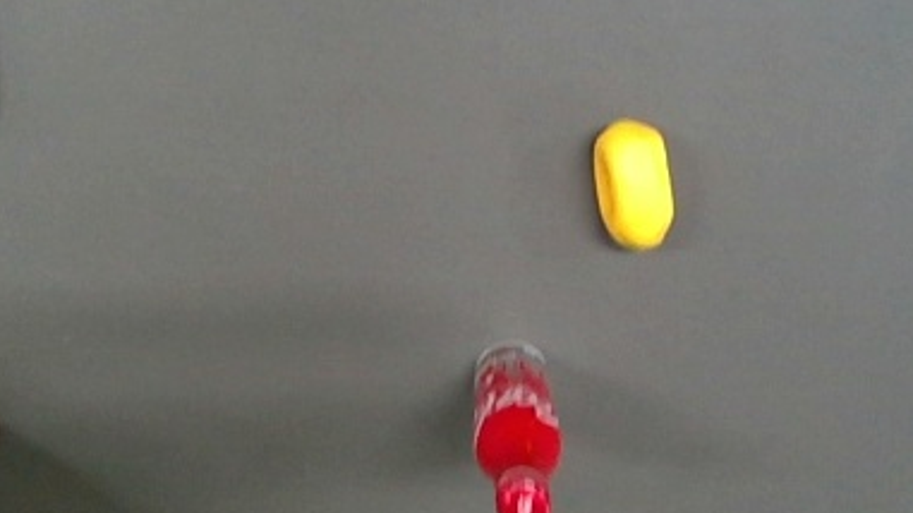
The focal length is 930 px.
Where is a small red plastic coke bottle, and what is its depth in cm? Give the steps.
Pixel: (516, 442)
Endpoints: (475, 439), (561, 439)
Apparent size = 561 − 475 = 86 px
Real size ≈ 4.9 cm
Depth = focal length × real size ÷ apparent size = 930 × 4.9 ÷ 86 = 53.0 cm
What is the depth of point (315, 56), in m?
0.593
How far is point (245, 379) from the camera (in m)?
0.650
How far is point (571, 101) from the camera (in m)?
0.602
